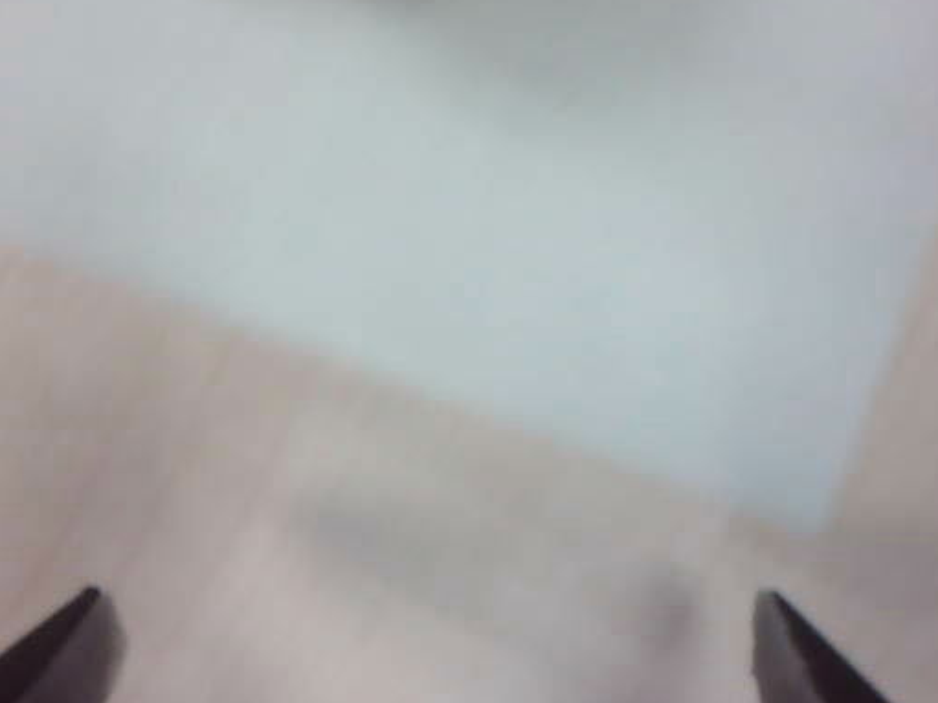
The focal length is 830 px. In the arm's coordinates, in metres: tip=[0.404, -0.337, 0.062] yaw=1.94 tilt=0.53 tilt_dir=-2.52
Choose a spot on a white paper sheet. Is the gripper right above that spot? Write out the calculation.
White paper sheet: at (580, 149)
Spot straight below the gripper: (468, 536)
Gap right in the picture ≈ 0.015 m
Gap up in the picture ≈ 0.055 m
Picture right, in the arm's axes = (cos(yaw), sin(yaw)) = (cos(1.94), sin(1.94)) = (-0.361, 0.933)
Picture up, in the arm's axes = (-sin(yaw), cos(yaw)) = (-0.933, -0.361)
Move = gap right × picture right + gap up × picture up = 0.015 × (-0.361, 0.933) + 0.055 × (-0.933, -0.361) = (-0.057, -0.006) m
Target = tip + move = (0.404, -0.337) + (-0.057, -0.006) = (0.347, -0.343) m
Length of the move = √((-0.057)² + (-0.006)²) = 0.057 m
Lined up (within 0.02 m)? 0.057 ≥ 0.02, so no
